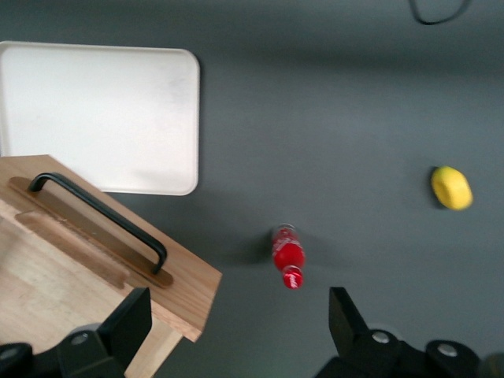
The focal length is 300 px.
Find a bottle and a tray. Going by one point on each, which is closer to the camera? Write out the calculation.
Bottle: pixel (288, 257), depth ≈ 48.0 cm
Tray: pixel (103, 110), depth ≈ 57.4 cm
Depths: 48.0 < 57.4
Answer: bottle
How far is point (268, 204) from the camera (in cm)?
60.7
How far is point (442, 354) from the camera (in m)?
0.087
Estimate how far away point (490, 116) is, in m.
0.569
